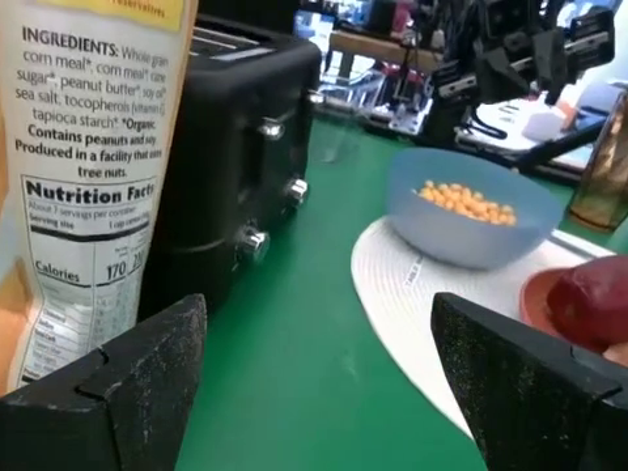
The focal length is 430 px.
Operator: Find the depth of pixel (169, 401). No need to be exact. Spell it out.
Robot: three inches
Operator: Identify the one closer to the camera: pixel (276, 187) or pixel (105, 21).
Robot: pixel (105, 21)
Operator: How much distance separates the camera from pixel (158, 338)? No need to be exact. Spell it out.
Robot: three inches
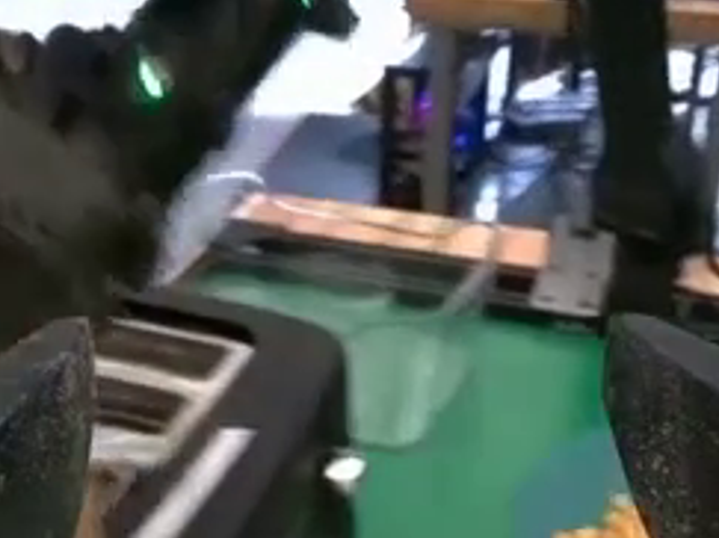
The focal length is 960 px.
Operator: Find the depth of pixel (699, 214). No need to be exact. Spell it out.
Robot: twenty-nine inches
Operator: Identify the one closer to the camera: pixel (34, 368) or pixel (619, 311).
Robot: pixel (34, 368)
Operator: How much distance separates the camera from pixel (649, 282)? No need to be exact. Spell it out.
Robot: thirty-two inches
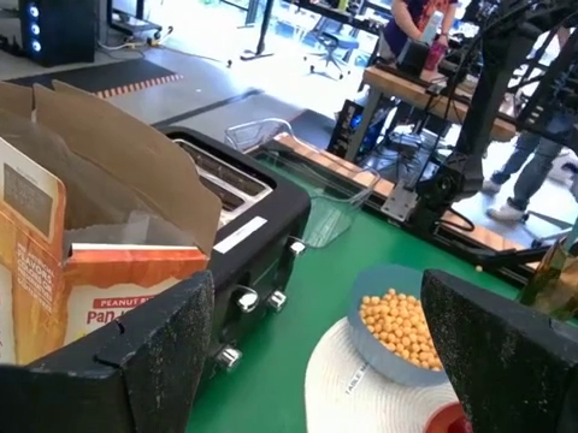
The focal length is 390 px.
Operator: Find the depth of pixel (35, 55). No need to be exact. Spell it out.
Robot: one hundred sixteen inches
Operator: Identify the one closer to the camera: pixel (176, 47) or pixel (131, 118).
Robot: pixel (131, 118)
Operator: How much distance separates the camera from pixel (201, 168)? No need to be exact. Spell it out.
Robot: eighteen inches
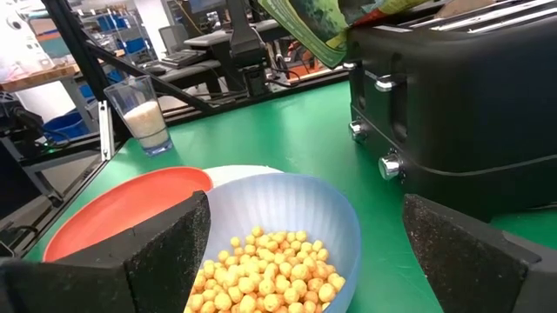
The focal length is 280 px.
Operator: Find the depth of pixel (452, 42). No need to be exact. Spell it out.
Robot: eight inches
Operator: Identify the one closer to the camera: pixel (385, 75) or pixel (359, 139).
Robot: pixel (385, 75)
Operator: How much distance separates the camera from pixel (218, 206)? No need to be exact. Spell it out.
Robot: eleven inches
